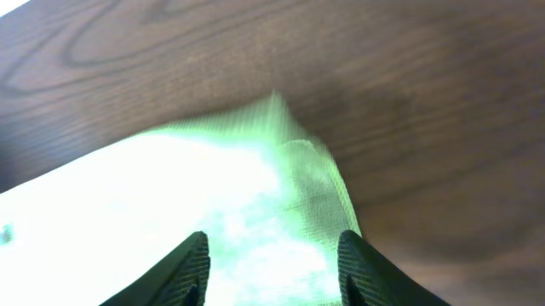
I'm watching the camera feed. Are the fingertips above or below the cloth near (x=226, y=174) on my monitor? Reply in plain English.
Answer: The fingertips appear below the cloth near (x=226, y=174) in the image.
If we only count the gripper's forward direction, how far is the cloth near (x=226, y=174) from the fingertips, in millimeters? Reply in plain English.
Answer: Moving straight along its axis, the tool tip reaches the level of the cloth near (x=226, y=174) after 80 mm.
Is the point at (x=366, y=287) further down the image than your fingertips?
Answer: Yes.
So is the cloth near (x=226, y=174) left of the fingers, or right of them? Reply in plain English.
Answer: The cloth near (x=226, y=174) lies to the gripper's left.
